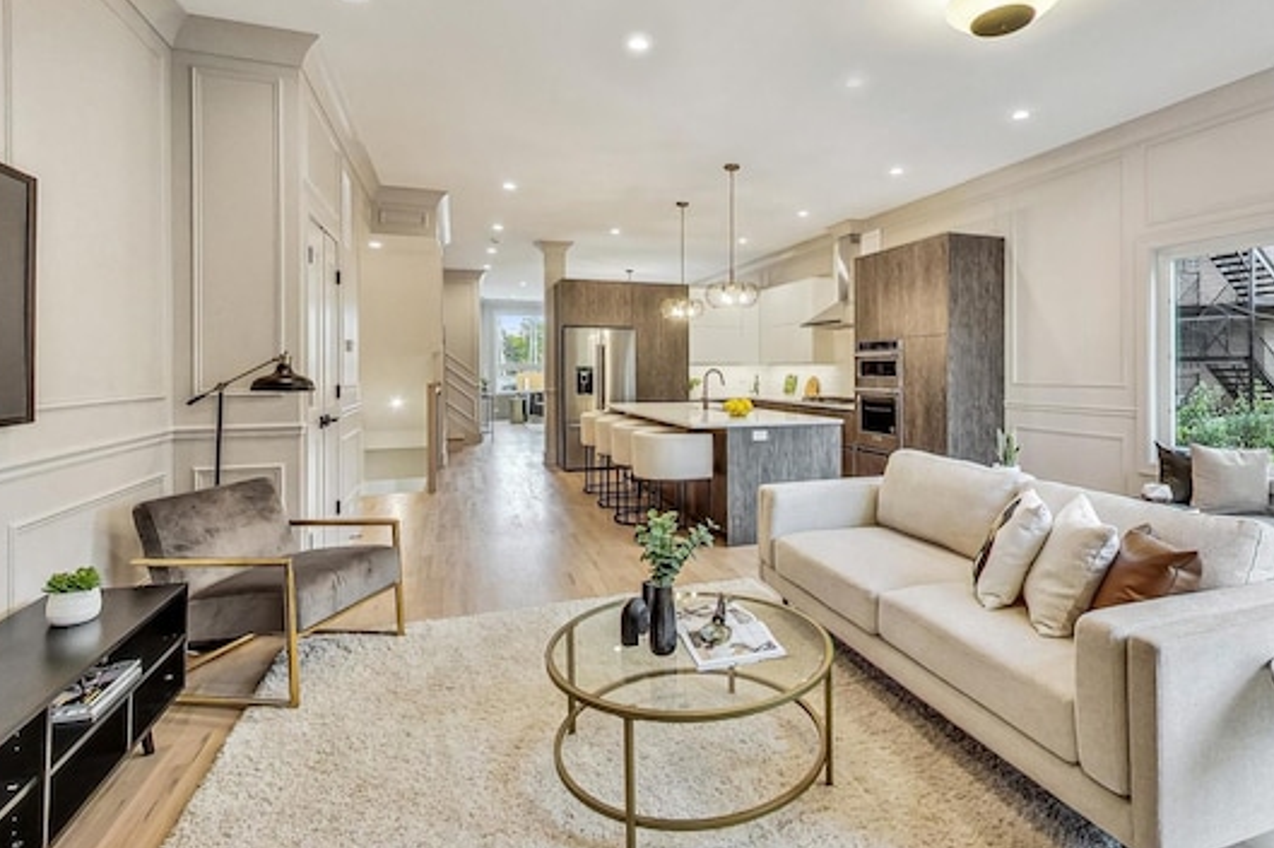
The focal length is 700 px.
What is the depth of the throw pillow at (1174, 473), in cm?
420.3
